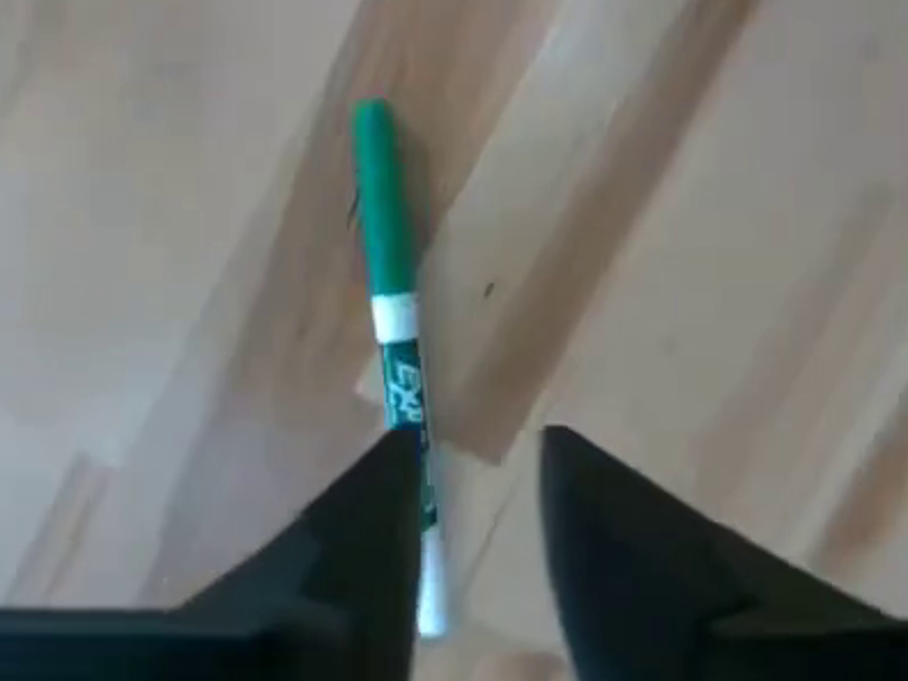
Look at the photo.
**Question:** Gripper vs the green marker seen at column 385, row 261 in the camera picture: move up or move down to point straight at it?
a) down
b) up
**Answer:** b)

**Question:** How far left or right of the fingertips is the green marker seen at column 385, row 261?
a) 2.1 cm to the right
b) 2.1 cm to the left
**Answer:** b)

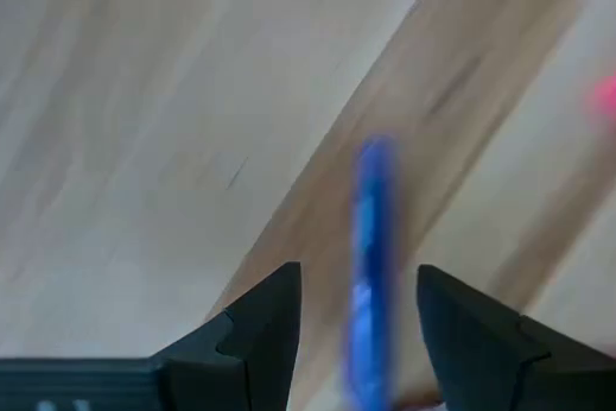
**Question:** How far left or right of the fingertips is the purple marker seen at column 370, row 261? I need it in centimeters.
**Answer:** 0.2 cm to the right

